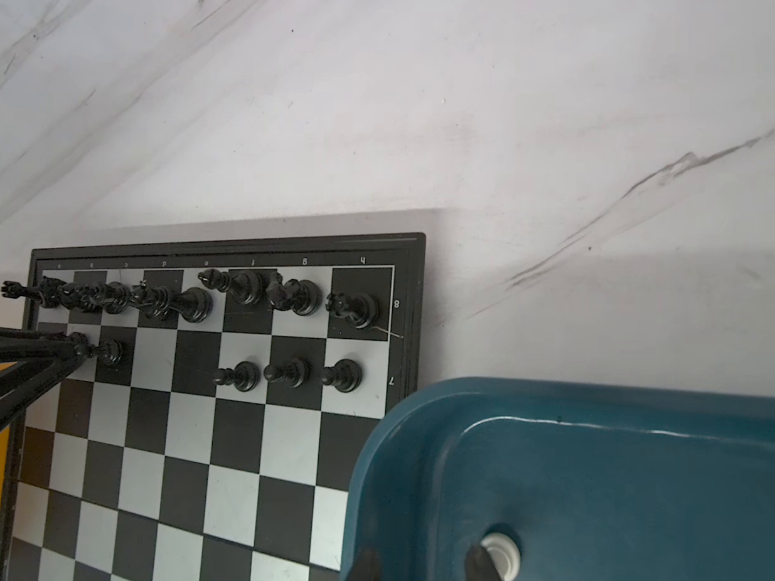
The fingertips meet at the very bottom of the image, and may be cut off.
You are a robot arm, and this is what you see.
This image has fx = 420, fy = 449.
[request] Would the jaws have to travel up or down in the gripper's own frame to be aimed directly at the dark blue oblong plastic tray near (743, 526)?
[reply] down
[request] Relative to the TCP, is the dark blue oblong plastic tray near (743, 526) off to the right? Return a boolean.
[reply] true
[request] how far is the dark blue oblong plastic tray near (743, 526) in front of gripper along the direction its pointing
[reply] 5.2 centimetres
